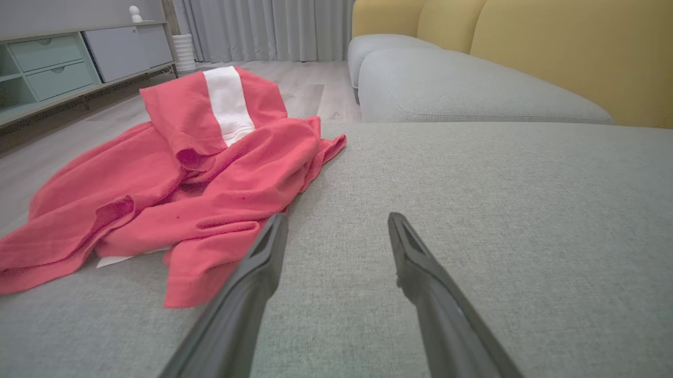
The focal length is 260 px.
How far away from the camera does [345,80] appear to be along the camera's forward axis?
2380 mm

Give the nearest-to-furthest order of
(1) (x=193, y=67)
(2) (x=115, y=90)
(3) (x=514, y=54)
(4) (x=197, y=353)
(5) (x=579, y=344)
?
(4) (x=197, y=353) < (5) (x=579, y=344) < (3) (x=514, y=54) < (2) (x=115, y=90) < (1) (x=193, y=67)

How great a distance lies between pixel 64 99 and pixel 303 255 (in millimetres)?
2108

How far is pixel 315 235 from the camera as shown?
195 millimetres

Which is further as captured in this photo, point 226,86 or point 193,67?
point 193,67

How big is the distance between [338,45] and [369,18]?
3.218ft

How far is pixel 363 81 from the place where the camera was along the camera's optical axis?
4.117ft

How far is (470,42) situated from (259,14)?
106.75 inches

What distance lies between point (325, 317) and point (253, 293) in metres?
0.09

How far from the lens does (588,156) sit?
0.931 feet

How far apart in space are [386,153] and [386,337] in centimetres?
20.6

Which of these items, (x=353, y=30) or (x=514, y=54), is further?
(x=353, y=30)

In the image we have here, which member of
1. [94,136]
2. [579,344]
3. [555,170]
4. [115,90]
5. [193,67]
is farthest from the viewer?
[193,67]

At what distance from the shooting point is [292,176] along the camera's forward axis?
0.21 m

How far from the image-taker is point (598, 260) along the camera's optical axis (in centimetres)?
17.2

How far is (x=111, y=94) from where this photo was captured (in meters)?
2.03

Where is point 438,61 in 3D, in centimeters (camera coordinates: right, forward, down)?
(37.7, 94.6, -52.3)

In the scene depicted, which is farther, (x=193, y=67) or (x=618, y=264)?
(x=193, y=67)

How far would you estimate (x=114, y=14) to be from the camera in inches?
81.67

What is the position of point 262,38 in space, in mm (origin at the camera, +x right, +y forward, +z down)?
(-947, 3201, -2059)

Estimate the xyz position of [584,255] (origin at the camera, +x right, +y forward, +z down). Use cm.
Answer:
(17.5, 17.5, 3.9)

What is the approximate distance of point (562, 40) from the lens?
2.599 ft

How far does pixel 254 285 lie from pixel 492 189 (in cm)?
23.3
